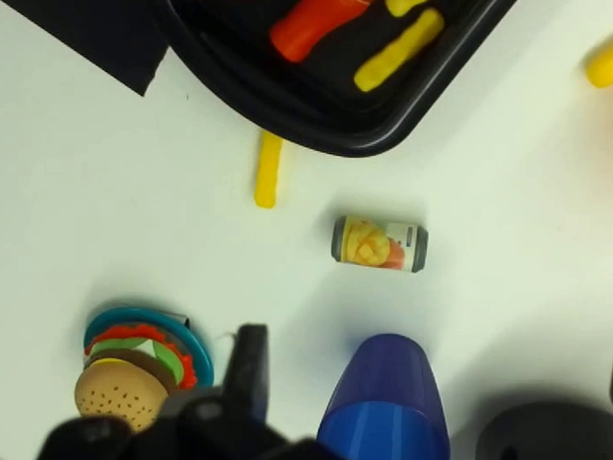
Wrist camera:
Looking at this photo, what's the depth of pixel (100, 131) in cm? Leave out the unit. 38.8
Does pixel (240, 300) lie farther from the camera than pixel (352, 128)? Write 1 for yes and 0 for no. 1
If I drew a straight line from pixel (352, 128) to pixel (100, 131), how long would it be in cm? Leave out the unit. 15.5
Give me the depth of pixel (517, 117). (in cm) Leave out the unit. 34.2
